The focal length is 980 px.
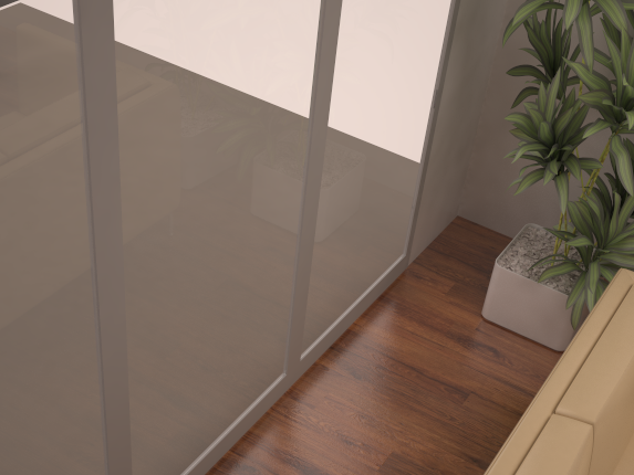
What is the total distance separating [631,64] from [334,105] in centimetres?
104

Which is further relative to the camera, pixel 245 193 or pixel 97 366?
pixel 245 193

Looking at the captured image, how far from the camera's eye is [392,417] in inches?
152

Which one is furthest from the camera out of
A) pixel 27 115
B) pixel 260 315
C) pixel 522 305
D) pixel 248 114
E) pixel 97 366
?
pixel 522 305

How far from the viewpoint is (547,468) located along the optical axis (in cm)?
261

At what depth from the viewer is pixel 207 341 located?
10.3 feet

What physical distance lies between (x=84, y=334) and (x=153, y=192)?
1.32 ft

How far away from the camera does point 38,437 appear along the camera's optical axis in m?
2.50

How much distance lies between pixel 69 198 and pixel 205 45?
1.78ft

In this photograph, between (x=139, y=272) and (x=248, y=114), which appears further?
(x=248, y=114)

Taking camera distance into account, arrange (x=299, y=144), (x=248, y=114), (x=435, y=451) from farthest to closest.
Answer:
(x=435, y=451)
(x=299, y=144)
(x=248, y=114)

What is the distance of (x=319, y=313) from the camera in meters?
3.90

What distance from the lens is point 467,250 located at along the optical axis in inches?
192

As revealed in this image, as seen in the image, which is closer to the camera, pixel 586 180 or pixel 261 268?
pixel 261 268

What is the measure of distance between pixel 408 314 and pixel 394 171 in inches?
28.8

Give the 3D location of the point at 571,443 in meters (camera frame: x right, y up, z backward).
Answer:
(0.72, -0.58, -2.69)

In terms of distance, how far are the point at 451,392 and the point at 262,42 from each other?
187 centimetres

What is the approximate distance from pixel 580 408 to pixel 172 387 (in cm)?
125

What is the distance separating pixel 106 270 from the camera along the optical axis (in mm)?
2480

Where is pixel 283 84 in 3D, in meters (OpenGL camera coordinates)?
(-0.10, 0.45, -2.94)

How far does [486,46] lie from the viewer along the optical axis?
14.6ft

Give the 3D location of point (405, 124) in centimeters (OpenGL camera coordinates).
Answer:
(35, 45, -393)

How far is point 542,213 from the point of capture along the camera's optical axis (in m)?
4.84
